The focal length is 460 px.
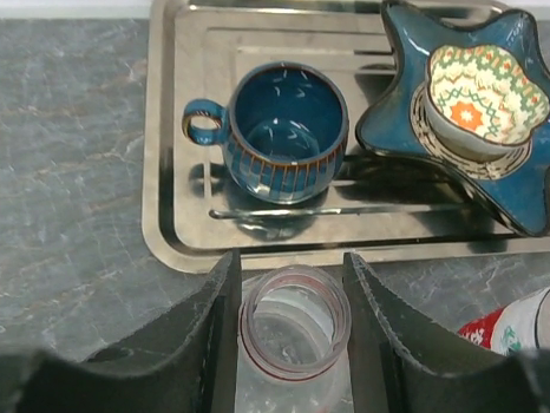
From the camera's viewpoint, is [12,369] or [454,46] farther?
[454,46]

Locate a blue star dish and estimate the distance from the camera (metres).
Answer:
(539, 155), 0.340 metres

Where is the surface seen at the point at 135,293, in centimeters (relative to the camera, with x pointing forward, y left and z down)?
(29.3, 8.7, 5.4)

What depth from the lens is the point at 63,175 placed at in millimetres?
323

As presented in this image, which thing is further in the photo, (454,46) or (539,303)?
(454,46)

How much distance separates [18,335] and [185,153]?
154mm

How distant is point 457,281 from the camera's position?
12.55 inches

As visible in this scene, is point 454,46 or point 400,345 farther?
point 454,46

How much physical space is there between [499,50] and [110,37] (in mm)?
313

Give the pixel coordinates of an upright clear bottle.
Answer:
(292, 342)

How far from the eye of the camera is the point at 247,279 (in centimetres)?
30.3

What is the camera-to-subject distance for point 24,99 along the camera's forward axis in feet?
1.129

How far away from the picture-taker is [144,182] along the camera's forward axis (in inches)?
12.43

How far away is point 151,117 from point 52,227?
0.329 ft

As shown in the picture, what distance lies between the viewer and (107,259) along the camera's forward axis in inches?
11.85

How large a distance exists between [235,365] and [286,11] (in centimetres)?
36.2

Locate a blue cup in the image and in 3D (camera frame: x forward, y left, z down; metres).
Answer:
[283, 131], at (0.337, -0.007, -0.055)

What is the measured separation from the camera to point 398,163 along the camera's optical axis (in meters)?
0.356

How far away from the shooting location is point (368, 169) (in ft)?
1.153

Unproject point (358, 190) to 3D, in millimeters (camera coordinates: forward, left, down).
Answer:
(342, -62, -12)
